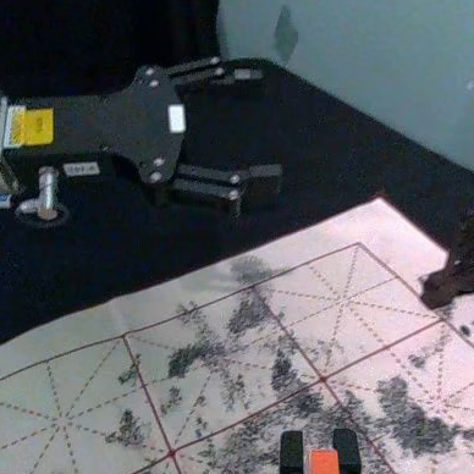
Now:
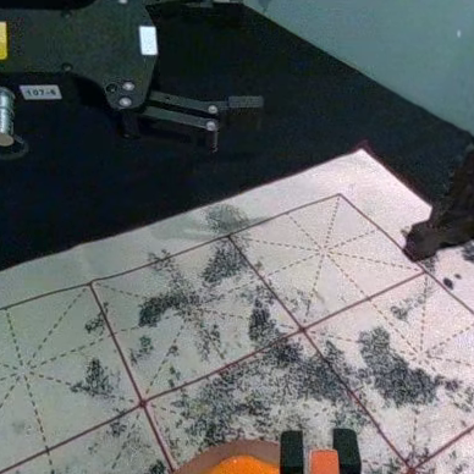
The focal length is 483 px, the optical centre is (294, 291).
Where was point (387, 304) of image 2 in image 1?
[405, 353]
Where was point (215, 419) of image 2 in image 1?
[240, 469]
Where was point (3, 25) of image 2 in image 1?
[50, 112]
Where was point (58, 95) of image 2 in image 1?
[96, 171]
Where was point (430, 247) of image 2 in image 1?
[447, 295]
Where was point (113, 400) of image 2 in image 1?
[144, 449]
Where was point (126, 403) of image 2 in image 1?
[156, 453]
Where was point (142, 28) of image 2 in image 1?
[171, 108]
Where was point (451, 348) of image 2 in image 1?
[468, 397]
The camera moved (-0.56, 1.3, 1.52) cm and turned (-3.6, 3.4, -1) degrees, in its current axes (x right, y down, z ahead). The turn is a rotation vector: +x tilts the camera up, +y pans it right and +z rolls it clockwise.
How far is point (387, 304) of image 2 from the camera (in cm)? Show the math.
Match in image 1: (405, 353)
Lens distortion: small
Corrected for the turn = (405, 353) rotated by (3.6, -3.4, 1) degrees = (374, 323)
Disparity in y = 323 - 304 = 19 px
Pixels from centre = 323 - 291 = 32 px
Depth = (focal length · move down - pixels from centre · move ahead) / disparity = (483 · 1.3 - 32 · 1.52) / 19 = (627.9 - 48.64) / 19 = 579.26 / 19 = 30.5 cm
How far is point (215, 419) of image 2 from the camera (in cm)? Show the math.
Match in image 1: (240, 469)
Lens distortion: small
Corrected for the turn = (240, 469) rotated by (3.6, -3.4, 1) degrees = (209, 435)
Disparity in y = 435 - 419 = 16 px
Pixels from centre = 435 - 291 = 144 px
Depth = (focal length · move down - pixels from centre · move ahead) / disparity = (483 · 1.3 - 144 · 1.52) / 16 = (627.9 - 218.88) / 16 = 409.02 / 16 = 25.6 cm
